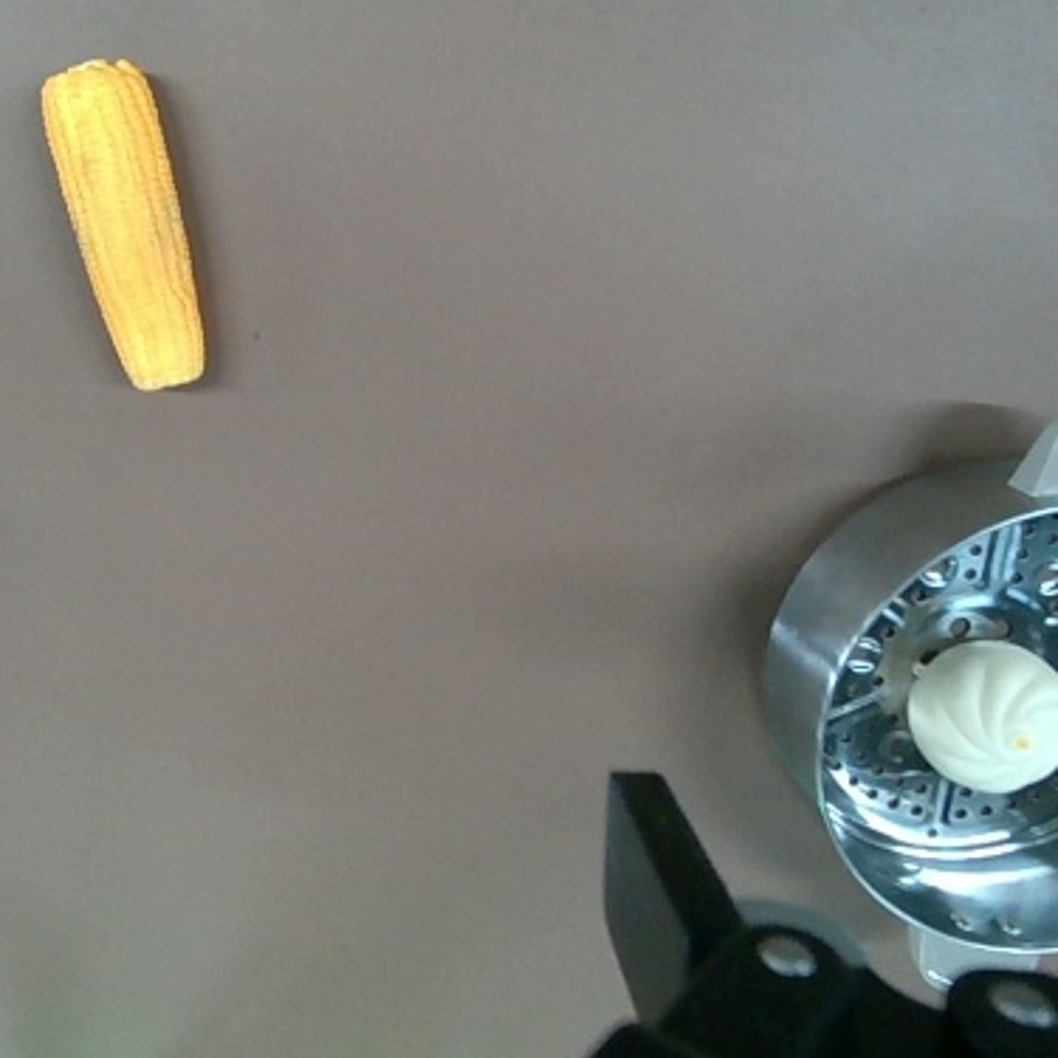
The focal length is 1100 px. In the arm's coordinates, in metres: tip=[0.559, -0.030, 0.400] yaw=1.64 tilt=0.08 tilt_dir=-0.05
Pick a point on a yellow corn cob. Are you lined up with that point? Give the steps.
Yellow corn cob: pixel (100, 114)
Spot straight below the gripper: (346, 365)
Offset right in the image ~ -0.108 m
Offset up in the image ~ 0.122 m
Image right, in the arm's axes = (cos(yaw), sin(yaw)) = (cos(1.64), sin(1.64)) = (-0.069, 0.998)
Image up, in the arm's axes = (-sin(yaw), cos(yaw)) = (-0.998, -0.069)
Move = offset right * image right + offset up * image up = -0.108 * (-0.069, 0.998) + 0.122 * (-0.998, -0.069) = (-0.114, -0.116) m
Goal = tip + move = (0.559, -0.030) + (-0.114, -0.116) = (0.445, -0.146) m
Distance to move = sqrt((-0.114)**2 + (-0.116)**2) = 0.163 m
Lined up (within 0.02 m)? 0.163 >= 0.02, so no
